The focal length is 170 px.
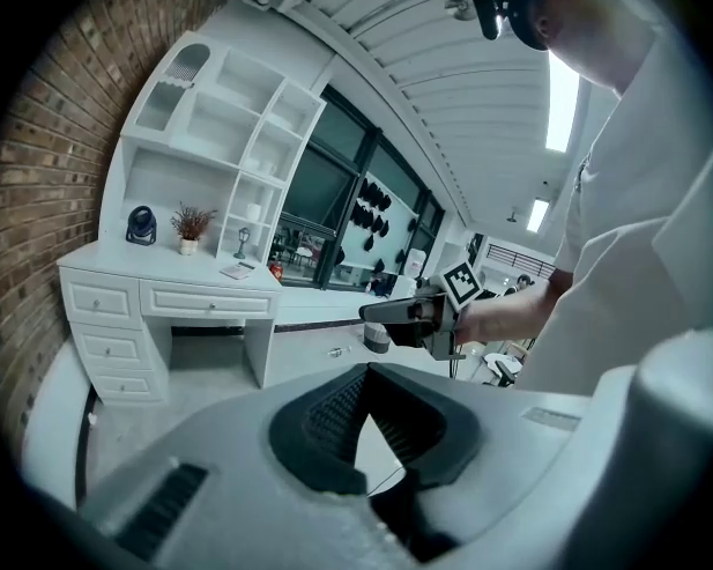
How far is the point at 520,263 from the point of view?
4502mm

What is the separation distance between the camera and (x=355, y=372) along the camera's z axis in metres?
0.095

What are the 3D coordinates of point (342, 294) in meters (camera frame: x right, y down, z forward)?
(-0.196, 0.131, 2.448)

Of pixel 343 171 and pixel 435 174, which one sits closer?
pixel 343 171

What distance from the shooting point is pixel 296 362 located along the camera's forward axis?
139.0cm

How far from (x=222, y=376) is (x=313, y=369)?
70.9 centimetres

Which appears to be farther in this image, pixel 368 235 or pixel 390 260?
pixel 390 260

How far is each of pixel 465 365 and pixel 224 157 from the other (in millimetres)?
3467

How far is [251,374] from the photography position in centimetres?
109.7

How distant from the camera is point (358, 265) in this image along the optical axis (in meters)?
2.581

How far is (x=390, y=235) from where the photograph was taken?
109.89 inches

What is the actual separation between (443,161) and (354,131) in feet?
5.009

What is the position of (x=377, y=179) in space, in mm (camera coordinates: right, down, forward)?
(282, -1449, 2167)

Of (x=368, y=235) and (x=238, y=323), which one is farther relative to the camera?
(x=368, y=235)

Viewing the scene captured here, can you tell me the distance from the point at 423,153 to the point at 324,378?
288.2 centimetres

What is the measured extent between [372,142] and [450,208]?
259.4cm

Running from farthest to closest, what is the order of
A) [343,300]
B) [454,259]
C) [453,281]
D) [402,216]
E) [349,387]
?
[454,259]
[402,216]
[343,300]
[453,281]
[349,387]

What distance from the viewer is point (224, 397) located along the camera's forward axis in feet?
2.733

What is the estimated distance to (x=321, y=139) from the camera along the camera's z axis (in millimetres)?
1477

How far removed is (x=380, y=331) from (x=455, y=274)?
171.8 cm

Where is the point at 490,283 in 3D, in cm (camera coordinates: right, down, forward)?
(460.2, -2.5, 511.0)

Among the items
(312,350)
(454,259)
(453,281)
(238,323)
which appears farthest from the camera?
(454,259)

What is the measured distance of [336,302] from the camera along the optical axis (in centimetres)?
217.1
